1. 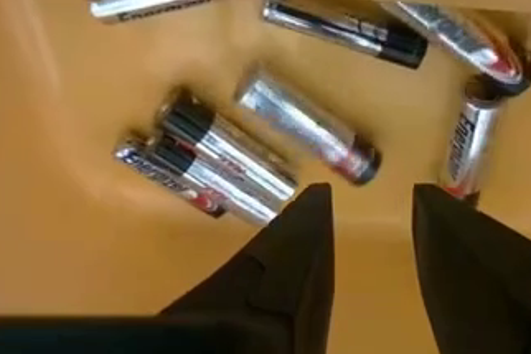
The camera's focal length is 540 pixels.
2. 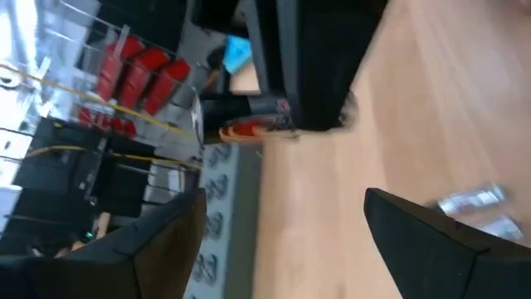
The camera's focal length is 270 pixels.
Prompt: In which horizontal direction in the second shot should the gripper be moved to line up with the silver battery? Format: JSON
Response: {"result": "right"}

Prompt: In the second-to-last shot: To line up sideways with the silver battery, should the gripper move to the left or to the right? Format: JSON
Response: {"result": "left"}

